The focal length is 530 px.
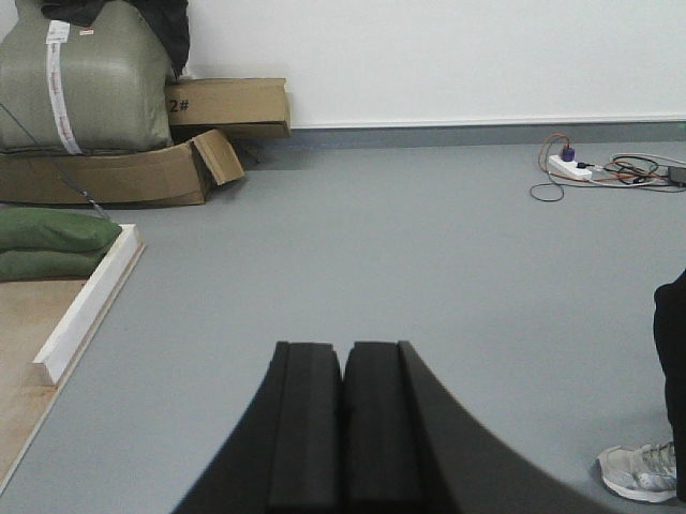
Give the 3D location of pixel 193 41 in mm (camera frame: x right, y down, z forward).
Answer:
(-651, -872, 2351)

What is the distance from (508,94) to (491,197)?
24.66 inches

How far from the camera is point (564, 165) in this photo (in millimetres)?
2303

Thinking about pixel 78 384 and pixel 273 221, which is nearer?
pixel 78 384

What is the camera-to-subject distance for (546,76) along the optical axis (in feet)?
7.929

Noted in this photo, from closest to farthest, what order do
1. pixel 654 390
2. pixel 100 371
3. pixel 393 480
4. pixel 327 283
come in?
pixel 393 480, pixel 654 390, pixel 100 371, pixel 327 283

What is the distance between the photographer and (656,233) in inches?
73.59

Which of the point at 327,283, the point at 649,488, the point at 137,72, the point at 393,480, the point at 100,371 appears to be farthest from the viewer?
the point at 137,72

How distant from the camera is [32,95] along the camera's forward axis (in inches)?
74.41

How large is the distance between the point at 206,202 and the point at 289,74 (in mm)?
729

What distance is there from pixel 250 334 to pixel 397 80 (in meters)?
1.467

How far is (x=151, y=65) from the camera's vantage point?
79.87 inches

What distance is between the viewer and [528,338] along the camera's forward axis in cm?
143.2

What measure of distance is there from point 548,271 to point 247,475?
174.4 centimetres

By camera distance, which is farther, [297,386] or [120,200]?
[120,200]

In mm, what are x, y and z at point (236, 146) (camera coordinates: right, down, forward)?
(-501, -445, 2533)

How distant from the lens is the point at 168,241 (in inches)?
75.05

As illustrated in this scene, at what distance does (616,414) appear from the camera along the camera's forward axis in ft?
3.990

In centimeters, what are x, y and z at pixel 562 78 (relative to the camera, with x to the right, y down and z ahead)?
(99.3, -72.8, 242.2)

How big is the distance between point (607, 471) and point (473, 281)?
699 mm

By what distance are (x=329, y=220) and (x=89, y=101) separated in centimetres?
94.9

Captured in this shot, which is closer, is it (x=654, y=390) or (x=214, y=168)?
(x=654, y=390)

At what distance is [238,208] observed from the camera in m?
2.106
